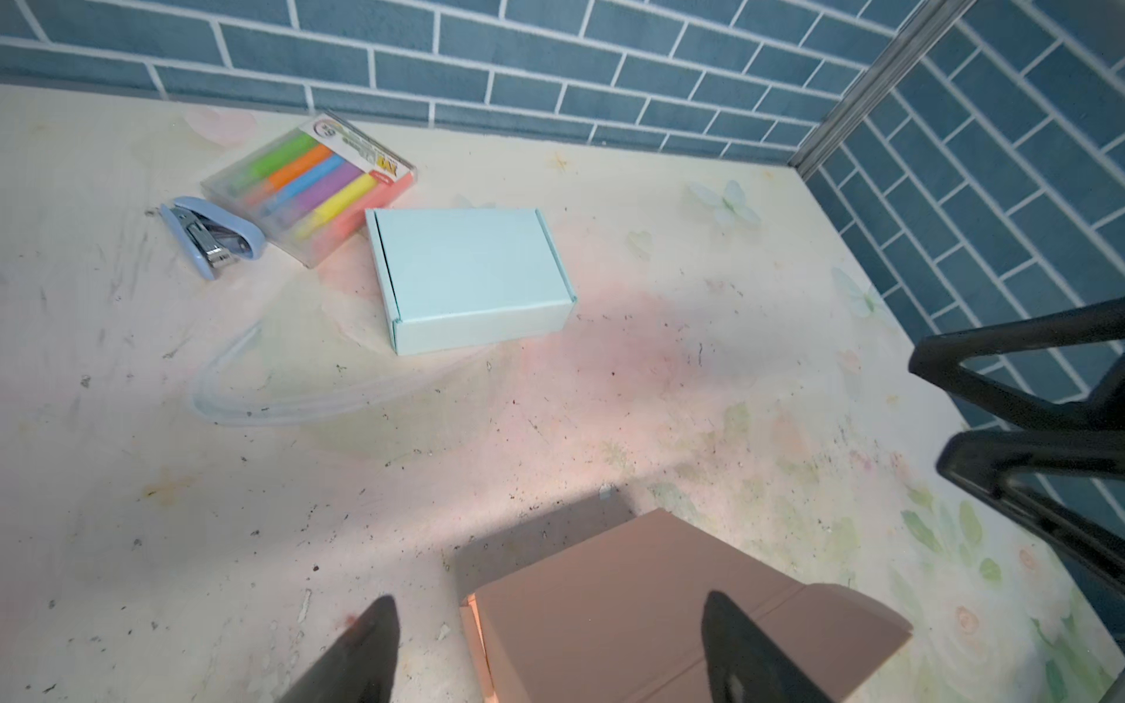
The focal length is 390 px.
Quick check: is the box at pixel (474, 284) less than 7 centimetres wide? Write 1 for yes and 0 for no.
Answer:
0
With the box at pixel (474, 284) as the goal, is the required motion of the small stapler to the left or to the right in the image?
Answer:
Right
